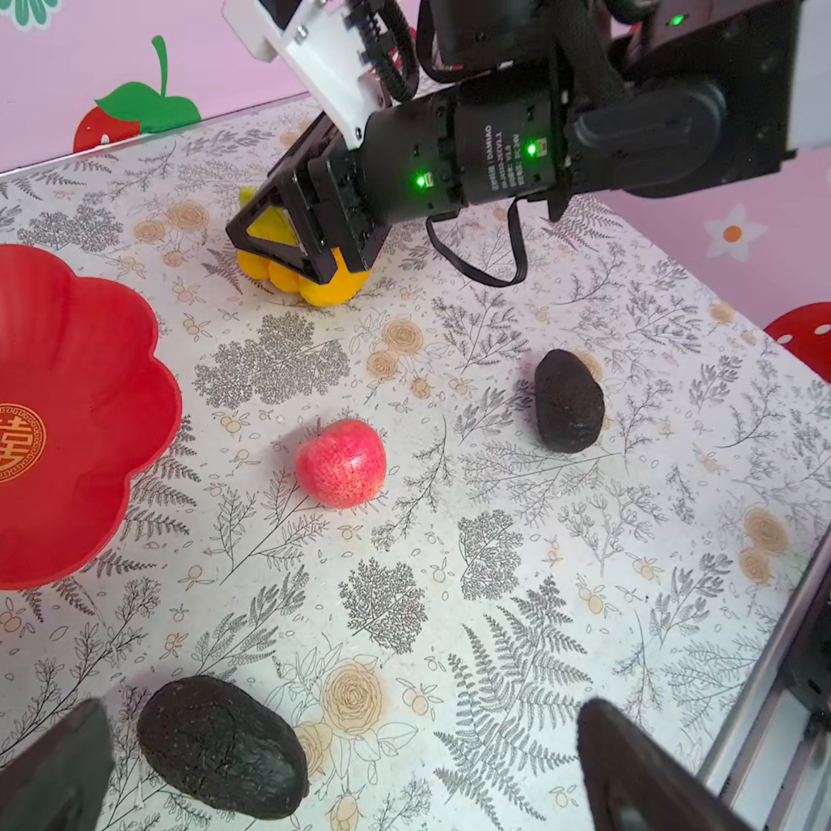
Operator: From the image, estimate how long the dark bumpy oval fruit at <219, 745> really is.
A) 9.1 cm B) 13.9 cm C) 5.9 cm
Robot: A) 9.1 cm
Operator: From this photo, how wide is the small red-pink apple at <342, 459>?
A) 12.4 cm B) 24.7 cm C) 6.2 cm
Robot: C) 6.2 cm
Operator: Which is the far one, the small red-pink apple at <342, 459> or the dark bumpy oval fruit at <219, 745>?
A) the small red-pink apple B) the dark bumpy oval fruit
Robot: A) the small red-pink apple
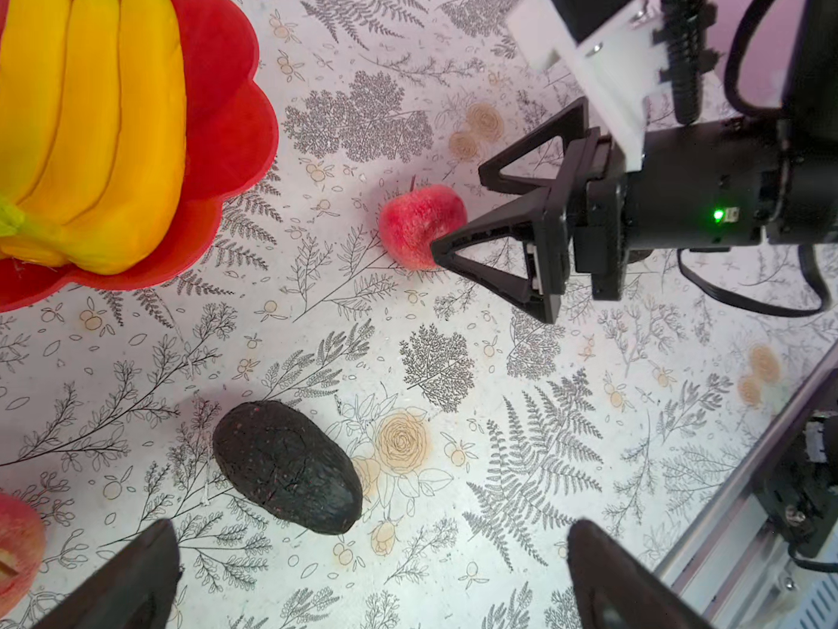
Operator: Which is the far one, the dark bumpy oval fruit or the small red-pink apple at <422, 215>?
A) the small red-pink apple B) the dark bumpy oval fruit
Robot: A) the small red-pink apple
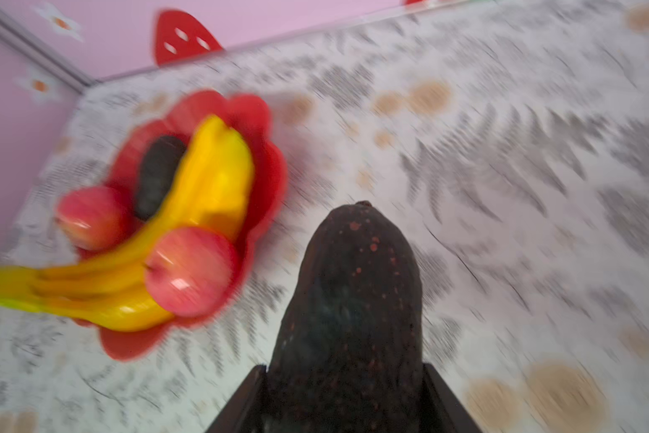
Operator: Which is the far one, the small red-pink apple at <192, 261> or the glossy red scalloped bowl?
A) the small red-pink apple B) the glossy red scalloped bowl
Robot: B) the glossy red scalloped bowl
